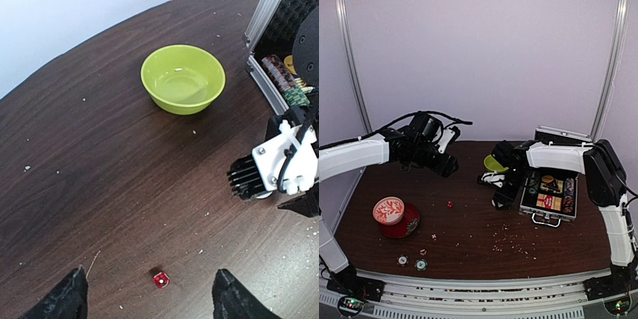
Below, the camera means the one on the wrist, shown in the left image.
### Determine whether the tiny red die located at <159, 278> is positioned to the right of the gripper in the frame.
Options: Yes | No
Yes

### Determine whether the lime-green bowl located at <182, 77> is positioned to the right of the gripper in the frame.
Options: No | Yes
Yes

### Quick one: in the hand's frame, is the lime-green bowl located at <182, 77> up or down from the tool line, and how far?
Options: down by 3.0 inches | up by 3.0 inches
up by 3.0 inches

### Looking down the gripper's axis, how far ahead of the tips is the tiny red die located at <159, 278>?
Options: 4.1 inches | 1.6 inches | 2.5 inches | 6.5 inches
4.1 inches

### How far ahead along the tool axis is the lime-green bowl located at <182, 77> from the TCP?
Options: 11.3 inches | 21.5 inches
11.3 inches

